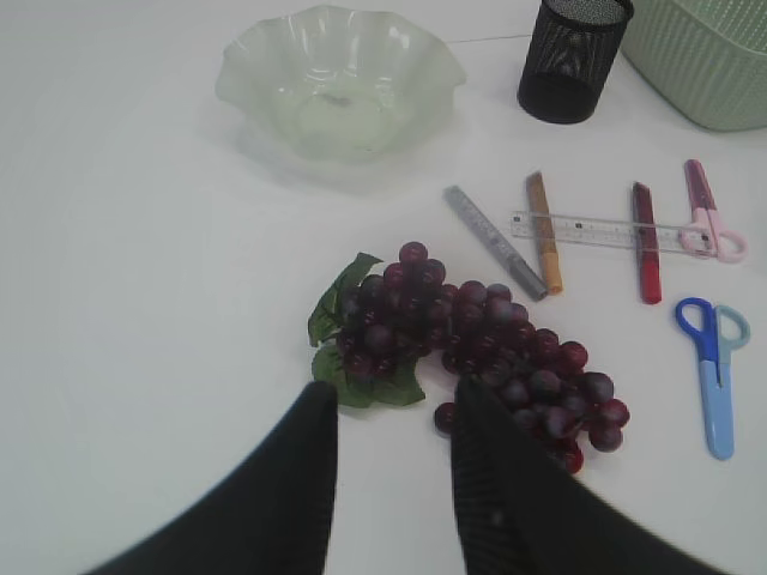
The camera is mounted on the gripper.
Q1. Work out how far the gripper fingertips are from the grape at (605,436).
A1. approx. 10 inches

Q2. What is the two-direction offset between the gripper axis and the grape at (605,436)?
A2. right by 5 inches / down by 6 inches

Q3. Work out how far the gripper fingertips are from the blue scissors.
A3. approx. 15 inches

